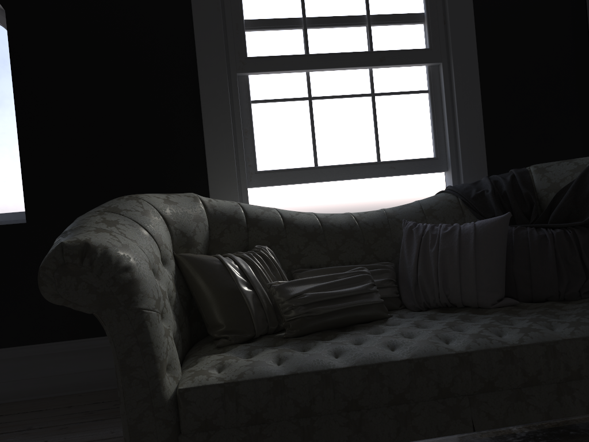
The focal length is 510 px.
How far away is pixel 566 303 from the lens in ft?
7.75

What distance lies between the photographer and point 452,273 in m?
2.40

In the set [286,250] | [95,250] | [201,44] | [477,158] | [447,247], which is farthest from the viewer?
[477,158]

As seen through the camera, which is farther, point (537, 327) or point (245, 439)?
point (537, 327)

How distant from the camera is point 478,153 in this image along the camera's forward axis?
340cm

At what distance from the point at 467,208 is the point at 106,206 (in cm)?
187

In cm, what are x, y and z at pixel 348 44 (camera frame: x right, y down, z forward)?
(35, -122, 333)

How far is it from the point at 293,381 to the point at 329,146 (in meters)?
1.98

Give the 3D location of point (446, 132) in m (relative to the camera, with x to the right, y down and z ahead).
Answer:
(1.02, -0.67, 3.43)

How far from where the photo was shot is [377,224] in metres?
2.80

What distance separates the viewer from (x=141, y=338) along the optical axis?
1631mm

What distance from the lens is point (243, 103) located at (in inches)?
129

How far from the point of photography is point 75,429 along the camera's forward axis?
101 inches

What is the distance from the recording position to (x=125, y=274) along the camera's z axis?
1650 millimetres

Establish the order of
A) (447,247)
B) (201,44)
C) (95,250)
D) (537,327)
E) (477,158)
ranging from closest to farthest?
(95,250)
(537,327)
(447,247)
(201,44)
(477,158)

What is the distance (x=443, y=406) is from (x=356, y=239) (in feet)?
3.69

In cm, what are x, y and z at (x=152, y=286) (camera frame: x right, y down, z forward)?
(-49, 19, 174)

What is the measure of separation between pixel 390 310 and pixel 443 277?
0.30 meters

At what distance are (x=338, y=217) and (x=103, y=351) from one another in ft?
5.57

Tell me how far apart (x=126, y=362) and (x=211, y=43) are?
2.20 metres

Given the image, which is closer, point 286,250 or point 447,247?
point 447,247

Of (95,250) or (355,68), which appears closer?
(95,250)

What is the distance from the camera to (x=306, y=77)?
3353 millimetres
